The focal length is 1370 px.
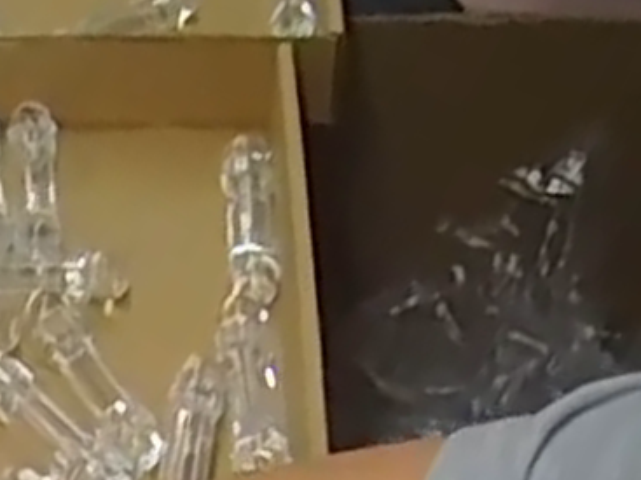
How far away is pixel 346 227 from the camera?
998 mm

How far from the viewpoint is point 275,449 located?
53.7cm

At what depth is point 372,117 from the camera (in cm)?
90.9

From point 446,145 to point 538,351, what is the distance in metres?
0.151

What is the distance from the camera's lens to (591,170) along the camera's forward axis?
0.915 meters

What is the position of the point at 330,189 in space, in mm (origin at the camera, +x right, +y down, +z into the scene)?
(7, -35, 957)

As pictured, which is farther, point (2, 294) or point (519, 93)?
point (519, 93)

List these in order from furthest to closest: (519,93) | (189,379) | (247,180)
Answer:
(519,93), (247,180), (189,379)

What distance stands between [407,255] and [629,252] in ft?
0.492

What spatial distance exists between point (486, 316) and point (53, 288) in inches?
18.48

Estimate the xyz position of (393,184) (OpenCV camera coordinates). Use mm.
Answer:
(48, -38, 942)

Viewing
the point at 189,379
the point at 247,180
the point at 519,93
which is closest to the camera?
the point at 189,379

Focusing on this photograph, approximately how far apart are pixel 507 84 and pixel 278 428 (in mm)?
404

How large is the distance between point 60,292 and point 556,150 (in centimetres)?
41.8

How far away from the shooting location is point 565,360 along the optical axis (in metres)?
0.917

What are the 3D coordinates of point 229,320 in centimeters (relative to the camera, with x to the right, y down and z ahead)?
(-3.8, 3.3, 57.2)

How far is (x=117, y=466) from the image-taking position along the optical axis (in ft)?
1.722

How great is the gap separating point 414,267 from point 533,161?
0.154 metres

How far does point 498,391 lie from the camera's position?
954 millimetres

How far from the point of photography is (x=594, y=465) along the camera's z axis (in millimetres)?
357

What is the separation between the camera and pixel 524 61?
2.860 feet

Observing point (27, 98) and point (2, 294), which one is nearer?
point (2, 294)
